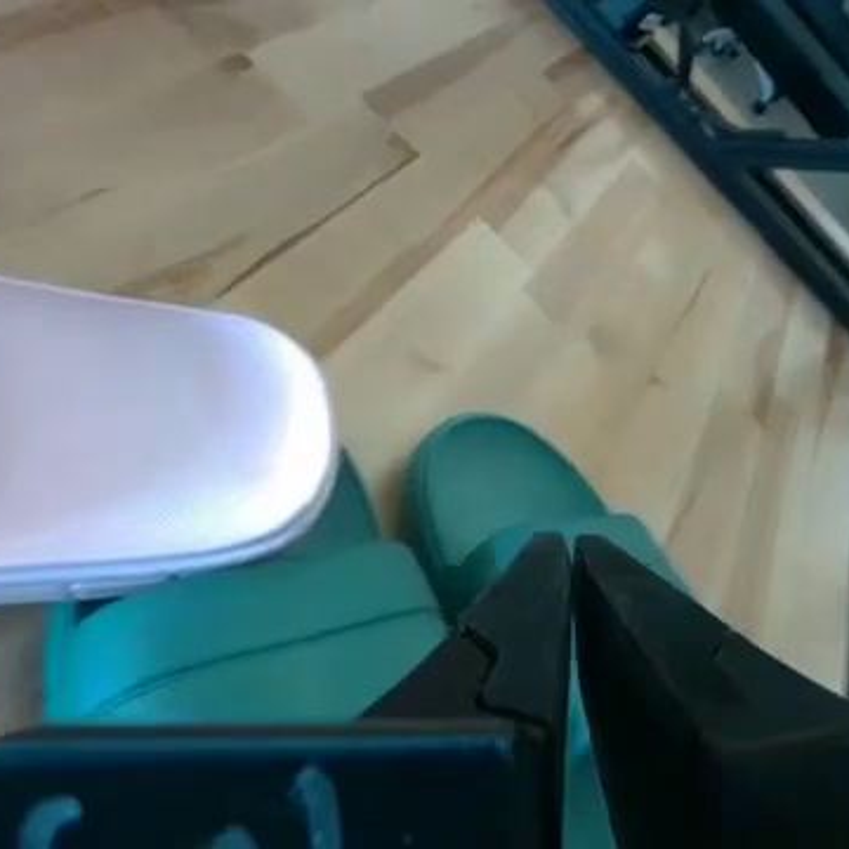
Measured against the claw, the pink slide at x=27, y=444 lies left.
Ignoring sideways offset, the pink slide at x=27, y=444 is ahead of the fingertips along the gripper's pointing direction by 7.9 centimeters.
